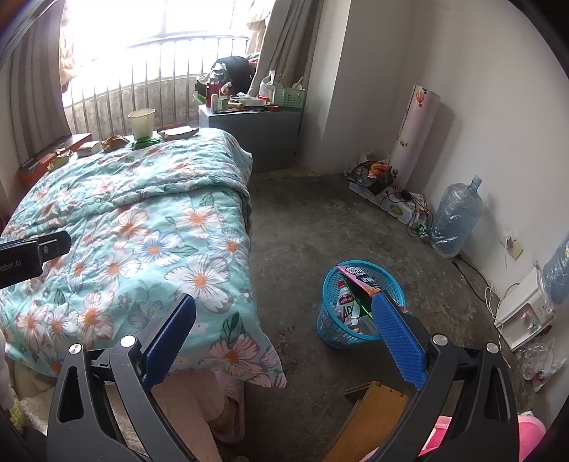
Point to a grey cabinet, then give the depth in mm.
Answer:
[256, 135], 1162 mm

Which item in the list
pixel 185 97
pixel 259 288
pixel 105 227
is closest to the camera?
pixel 105 227

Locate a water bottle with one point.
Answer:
(457, 220)

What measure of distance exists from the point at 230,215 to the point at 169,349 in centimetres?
23.8

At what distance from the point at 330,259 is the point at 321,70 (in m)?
1.129

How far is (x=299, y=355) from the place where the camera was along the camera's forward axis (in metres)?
0.612

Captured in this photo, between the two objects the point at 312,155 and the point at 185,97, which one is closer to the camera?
the point at 312,155

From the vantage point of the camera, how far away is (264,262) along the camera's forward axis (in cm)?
86.9

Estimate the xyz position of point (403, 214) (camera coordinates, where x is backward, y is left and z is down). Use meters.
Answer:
(-1.157, -0.722, -0.121)

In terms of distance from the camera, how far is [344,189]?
4.455ft

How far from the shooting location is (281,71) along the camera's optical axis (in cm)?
116.0

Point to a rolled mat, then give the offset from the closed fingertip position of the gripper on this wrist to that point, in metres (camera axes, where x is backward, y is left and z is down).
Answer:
(416,132), offset (-0.894, -0.804, -0.652)

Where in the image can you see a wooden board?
(373, 419)

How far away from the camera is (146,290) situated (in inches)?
7.27

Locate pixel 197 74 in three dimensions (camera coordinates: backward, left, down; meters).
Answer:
(-1.682, 0.865, -1.655)

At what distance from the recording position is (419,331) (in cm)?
7.4

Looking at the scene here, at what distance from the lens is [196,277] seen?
0.212 m

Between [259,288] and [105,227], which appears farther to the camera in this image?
[259,288]

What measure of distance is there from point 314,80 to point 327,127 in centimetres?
34.3

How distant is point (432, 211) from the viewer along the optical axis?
1204 millimetres

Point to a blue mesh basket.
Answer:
(334, 313)

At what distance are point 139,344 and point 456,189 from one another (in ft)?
4.351

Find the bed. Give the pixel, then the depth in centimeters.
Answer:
[142, 220], 26.4 centimeters
